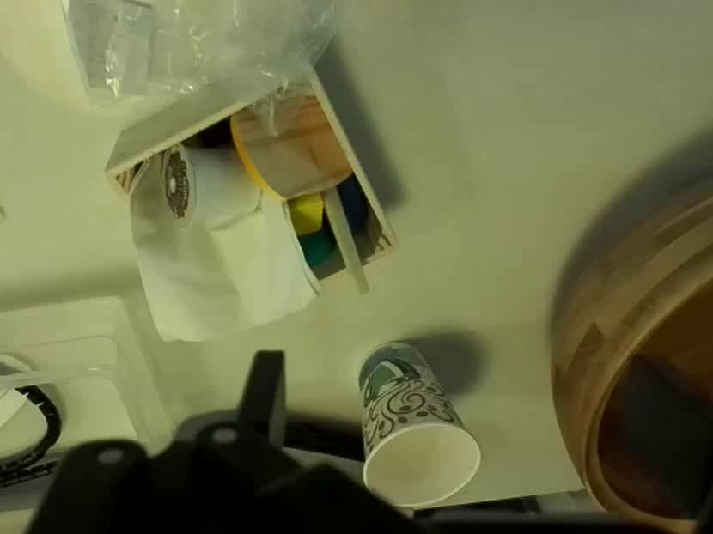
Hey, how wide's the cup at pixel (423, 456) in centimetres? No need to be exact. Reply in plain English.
The span of the cup at pixel (423, 456) from edge to edge is 8 cm.
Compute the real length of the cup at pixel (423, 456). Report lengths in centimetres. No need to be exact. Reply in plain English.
In the real world, the longest dimension of the cup at pixel (423, 456) is about 12 cm.
